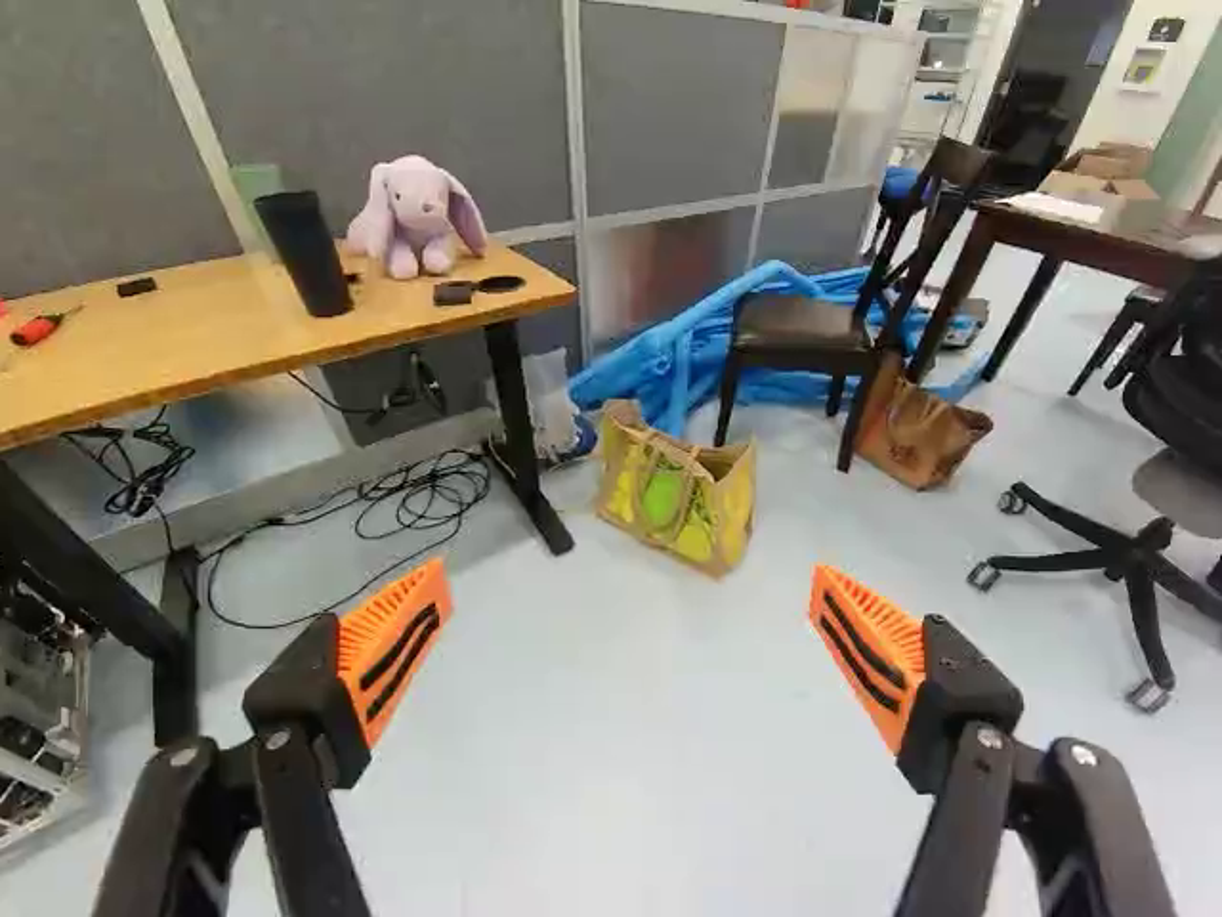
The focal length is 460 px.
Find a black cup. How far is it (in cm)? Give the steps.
Pixel: (291, 214)
Opposite edges: (283, 261), (333, 244)
Apparent span = √((333 - 283)² + (261 - 244)²) = 53 px
True span ≈ 7.7 cm
Distance = focal length · true span / apparent span = 460 · 7.7 / 53 = 66.8 cm
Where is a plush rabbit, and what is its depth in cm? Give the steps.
Pixel: (417, 205)
Opposite edges: (389, 274), (449, 174)
Apparent span = √((449 - 389)² + (274 - 174)²) = 117 px
True span ≈ 22.1 cm
Distance = focal length · true span / apparent span = 460 · 22.1 / 117 = 86.9 cm
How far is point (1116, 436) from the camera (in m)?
1.728
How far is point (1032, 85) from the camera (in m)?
4.993
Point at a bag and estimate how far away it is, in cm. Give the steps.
Pixel: (919, 438)
Opposite edges: (884, 471), (936, 395)
Apparent span = √((936 - 884)² + (471 - 395)²) = 92 px
True span ≈ 28.9 cm
Distance = focal length · true span / apparent span = 460 · 28.9 / 92 = 144.5 cm
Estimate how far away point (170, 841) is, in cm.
8.5
